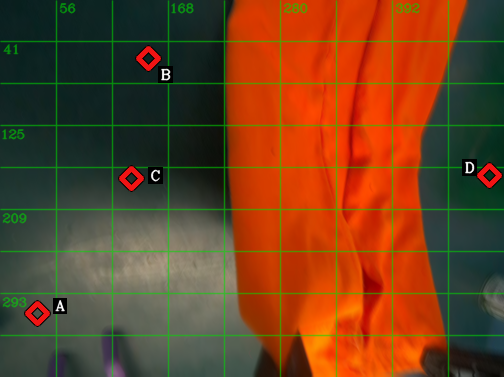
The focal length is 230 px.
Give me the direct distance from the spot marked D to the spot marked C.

about 48.3 centimetres

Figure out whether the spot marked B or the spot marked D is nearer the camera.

the spot marked B

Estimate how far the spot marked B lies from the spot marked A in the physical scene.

about 16.7 centimetres

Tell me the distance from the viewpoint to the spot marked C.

about 16.9 centimetres

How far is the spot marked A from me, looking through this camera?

about 16.9 centimetres

